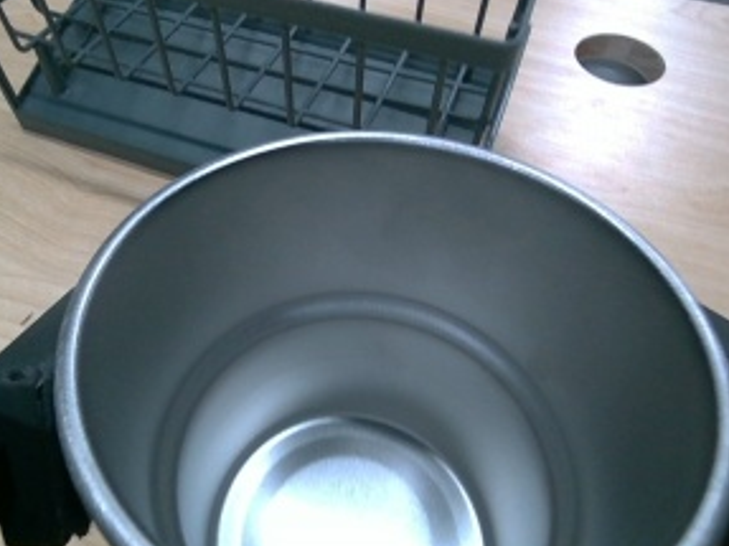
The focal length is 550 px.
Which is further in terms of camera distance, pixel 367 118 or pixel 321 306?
pixel 367 118

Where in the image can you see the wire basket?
(265, 54)

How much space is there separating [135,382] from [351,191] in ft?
0.151

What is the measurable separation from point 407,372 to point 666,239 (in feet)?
0.635

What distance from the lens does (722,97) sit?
31.4 centimetres

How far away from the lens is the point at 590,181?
27.3 centimetres

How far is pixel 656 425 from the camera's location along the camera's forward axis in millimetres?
76

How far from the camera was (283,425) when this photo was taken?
0.114 meters

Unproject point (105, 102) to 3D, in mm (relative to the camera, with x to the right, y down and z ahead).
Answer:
(-128, -84, 260)

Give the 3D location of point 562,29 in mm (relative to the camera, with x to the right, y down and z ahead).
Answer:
(120, -149, 345)

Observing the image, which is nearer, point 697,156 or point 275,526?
point 275,526

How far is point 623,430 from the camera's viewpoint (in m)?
0.081

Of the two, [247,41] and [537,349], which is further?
[247,41]

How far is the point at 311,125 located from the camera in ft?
0.819

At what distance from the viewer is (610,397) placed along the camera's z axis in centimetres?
8.4

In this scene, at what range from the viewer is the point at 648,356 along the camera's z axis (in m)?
0.079

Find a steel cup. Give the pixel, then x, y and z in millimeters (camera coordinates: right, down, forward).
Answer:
[389, 379], at (5, 22, 114)

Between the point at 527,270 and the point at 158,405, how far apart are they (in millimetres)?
63

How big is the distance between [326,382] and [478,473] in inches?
1.33
